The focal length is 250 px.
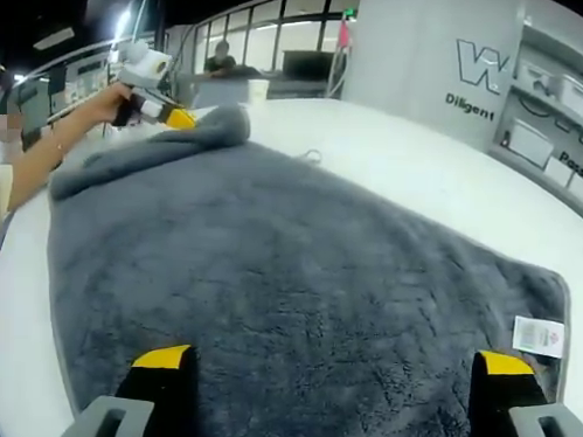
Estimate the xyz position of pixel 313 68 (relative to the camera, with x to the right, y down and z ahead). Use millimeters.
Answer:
(248, -2223, 3151)

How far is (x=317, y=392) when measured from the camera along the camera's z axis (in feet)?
0.320

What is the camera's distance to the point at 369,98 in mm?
2346

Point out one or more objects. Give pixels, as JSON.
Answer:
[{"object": "white label", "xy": [539, 337]}]

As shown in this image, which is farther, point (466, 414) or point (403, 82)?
point (403, 82)

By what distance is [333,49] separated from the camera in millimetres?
3023

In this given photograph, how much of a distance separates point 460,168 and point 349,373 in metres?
0.492

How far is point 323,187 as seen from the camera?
0.264 metres

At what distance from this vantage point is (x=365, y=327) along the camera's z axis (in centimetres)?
12.9

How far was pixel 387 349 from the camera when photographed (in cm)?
11.6

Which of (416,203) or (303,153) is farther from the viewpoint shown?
(303,153)

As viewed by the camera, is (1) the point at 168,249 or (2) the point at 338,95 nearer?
(1) the point at 168,249

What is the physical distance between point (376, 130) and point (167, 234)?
1.802 ft

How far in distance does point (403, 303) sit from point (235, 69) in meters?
3.033

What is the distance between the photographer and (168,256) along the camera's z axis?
6.62 inches

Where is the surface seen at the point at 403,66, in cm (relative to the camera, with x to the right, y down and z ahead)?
(106.9, -160.6, 199.2)

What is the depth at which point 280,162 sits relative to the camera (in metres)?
0.313

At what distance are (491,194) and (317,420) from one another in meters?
0.452
